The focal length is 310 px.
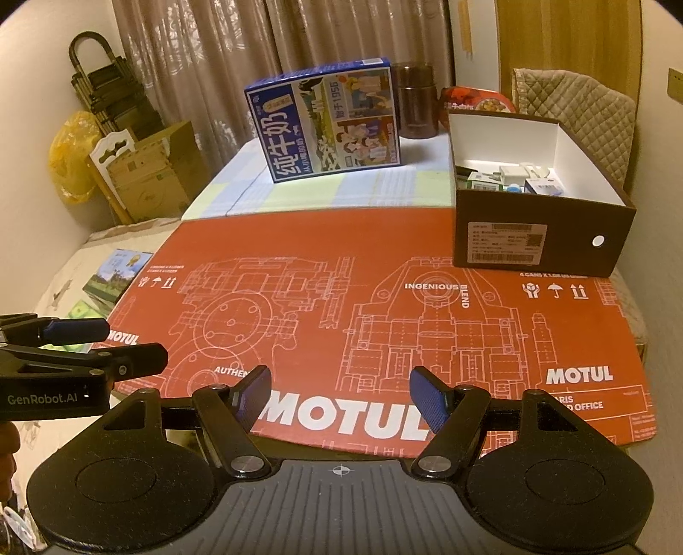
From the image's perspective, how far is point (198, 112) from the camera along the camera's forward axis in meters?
1.60

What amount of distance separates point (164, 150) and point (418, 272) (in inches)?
48.38

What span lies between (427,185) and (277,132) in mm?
312

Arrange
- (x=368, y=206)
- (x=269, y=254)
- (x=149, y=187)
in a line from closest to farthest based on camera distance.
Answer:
(x=269, y=254) → (x=368, y=206) → (x=149, y=187)

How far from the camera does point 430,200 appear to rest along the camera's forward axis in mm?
522

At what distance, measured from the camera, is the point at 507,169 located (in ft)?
1.67

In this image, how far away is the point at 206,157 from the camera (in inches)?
72.82

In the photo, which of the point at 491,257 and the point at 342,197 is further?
the point at 342,197

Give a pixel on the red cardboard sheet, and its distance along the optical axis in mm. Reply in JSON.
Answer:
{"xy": [384, 299], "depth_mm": 390}

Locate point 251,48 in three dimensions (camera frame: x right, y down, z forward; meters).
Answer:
(-0.481, -1.332, 1.299)

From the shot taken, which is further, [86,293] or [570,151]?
[86,293]

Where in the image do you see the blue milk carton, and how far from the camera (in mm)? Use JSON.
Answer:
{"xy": [328, 124], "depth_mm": 556}

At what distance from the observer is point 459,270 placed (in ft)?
1.31

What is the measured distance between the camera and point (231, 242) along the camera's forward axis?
1.767 feet

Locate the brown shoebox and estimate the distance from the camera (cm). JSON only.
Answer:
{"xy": [538, 243], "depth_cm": 33.7}

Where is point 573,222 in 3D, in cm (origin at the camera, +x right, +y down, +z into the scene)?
(27.7, -8.6, 29.8)

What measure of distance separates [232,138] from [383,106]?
1.58 meters

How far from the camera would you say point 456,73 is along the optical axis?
4.017ft

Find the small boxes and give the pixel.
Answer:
[484,182]

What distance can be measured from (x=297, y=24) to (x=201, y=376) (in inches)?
65.61

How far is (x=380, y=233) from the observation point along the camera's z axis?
483mm
